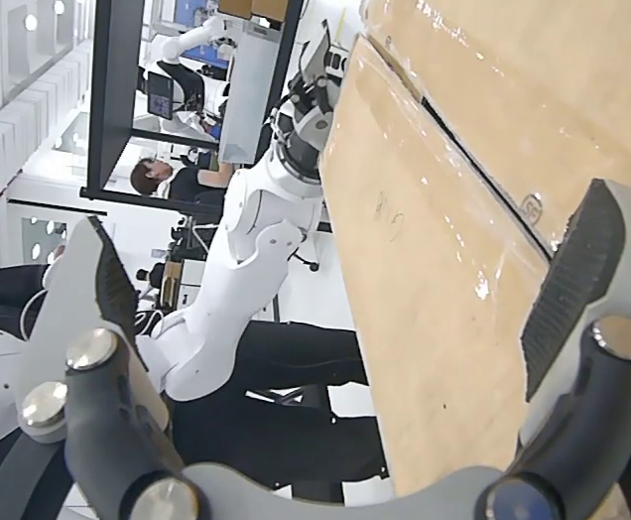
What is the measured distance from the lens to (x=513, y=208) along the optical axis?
13.5cm

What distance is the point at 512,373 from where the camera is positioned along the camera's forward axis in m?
0.137

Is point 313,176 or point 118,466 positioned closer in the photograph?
point 118,466

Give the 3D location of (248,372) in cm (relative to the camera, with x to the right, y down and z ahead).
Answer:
(-12.0, 21.4, 94.4)

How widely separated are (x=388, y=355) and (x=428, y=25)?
5.83 inches

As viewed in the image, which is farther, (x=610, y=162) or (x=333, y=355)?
(x=333, y=355)

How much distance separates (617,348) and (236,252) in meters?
0.512

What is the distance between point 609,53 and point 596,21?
0.41 inches

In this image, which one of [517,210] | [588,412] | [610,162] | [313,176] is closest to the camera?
[588,412]

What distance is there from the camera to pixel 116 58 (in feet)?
2.884

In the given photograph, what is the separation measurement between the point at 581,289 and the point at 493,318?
66mm

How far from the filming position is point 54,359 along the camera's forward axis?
9.1 cm

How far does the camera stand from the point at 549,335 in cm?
8.3

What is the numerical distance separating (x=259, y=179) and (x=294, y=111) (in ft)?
0.306

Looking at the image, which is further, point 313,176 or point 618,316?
point 313,176

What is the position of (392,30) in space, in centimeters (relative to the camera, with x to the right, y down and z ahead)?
(3.6, -10.8, 22.0)

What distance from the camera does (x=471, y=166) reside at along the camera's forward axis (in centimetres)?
15.6

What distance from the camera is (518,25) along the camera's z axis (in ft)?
0.431

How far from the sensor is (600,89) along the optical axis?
0.102 metres

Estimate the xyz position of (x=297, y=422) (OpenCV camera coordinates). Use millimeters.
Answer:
(-32, 314, 984)

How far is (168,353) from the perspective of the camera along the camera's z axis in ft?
2.169

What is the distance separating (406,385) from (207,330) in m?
0.455

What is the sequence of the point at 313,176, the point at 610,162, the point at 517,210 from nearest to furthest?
the point at 610,162, the point at 517,210, the point at 313,176
